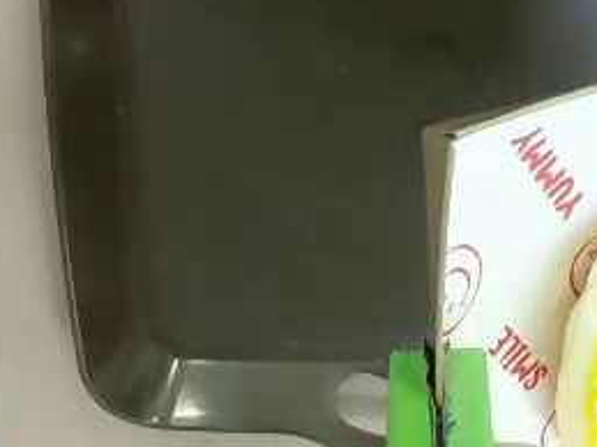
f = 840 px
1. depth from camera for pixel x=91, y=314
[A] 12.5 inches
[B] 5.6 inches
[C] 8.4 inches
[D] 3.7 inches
A
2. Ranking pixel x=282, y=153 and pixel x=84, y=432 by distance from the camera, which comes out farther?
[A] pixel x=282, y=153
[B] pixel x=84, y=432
B
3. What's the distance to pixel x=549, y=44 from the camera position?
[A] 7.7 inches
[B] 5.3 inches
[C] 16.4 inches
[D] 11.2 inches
D
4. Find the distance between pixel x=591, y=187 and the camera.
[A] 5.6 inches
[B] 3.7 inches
A
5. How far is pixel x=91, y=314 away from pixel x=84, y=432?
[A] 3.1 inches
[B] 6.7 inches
A
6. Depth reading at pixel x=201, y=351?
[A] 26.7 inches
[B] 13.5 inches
B
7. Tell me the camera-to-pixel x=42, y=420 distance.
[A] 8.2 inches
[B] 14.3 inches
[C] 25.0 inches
B
